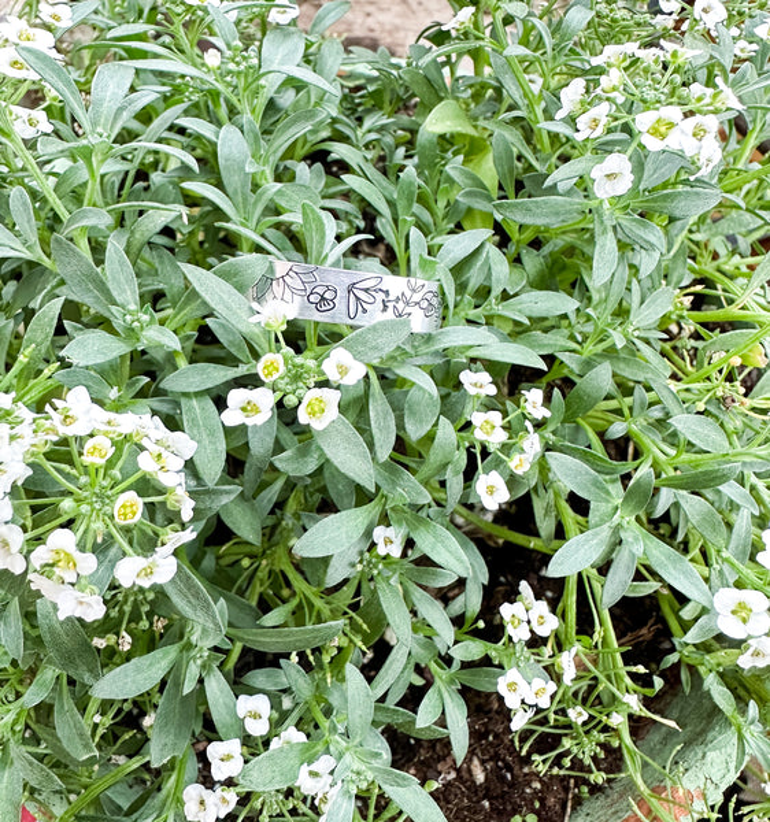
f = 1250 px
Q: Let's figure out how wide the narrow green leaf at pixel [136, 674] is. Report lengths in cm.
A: 0.4
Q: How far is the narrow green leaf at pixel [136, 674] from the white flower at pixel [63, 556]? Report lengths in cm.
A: 2.7
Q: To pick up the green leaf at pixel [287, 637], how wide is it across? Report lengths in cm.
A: 0.3
